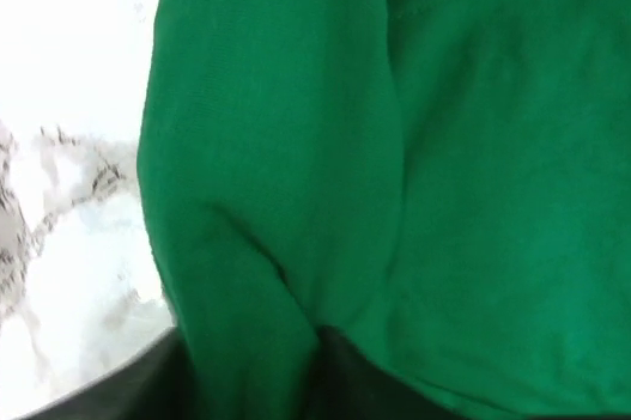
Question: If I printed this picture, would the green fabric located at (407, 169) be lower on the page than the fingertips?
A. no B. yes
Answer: A. no

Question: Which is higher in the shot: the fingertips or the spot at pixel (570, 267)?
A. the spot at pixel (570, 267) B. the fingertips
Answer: A. the spot at pixel (570, 267)

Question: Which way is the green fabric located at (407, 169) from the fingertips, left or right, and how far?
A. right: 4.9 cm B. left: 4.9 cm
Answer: A. right: 4.9 cm

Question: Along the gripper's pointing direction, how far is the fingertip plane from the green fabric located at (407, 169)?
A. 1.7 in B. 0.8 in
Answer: A. 1.7 in

